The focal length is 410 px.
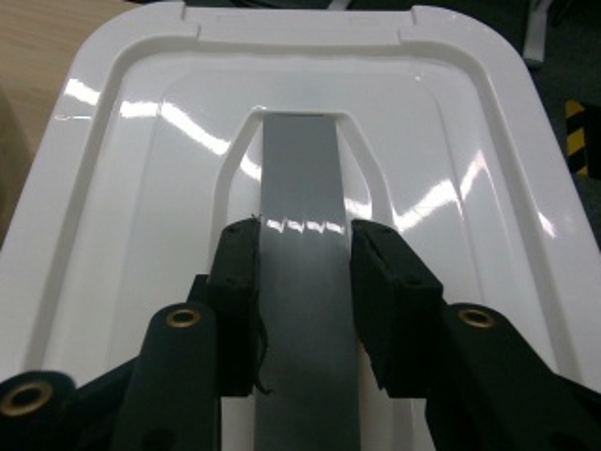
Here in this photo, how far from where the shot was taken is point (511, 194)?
0.17m

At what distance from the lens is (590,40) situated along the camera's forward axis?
1.70 m

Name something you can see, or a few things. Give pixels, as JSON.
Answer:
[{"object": "white lid", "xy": [117, 177]}]

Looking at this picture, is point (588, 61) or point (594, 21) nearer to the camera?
point (588, 61)

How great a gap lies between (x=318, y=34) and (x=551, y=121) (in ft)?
4.83

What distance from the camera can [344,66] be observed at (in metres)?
0.20

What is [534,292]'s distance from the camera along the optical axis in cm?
14.9

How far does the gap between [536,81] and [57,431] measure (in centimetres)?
179.4

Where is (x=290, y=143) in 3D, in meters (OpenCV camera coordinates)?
(-0.004, -0.032, 0.160)

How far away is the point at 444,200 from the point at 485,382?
126mm

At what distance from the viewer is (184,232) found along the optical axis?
159 mm

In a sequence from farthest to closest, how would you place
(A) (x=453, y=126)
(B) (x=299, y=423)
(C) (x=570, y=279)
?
(A) (x=453, y=126) > (C) (x=570, y=279) > (B) (x=299, y=423)

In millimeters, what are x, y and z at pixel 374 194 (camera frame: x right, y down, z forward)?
(30, -13, 171)

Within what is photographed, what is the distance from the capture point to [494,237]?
0.549 feet

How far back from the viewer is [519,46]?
1628 millimetres

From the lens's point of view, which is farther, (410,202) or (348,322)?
(410,202)

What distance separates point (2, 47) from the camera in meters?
0.39

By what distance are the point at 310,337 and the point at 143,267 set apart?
0.258 feet
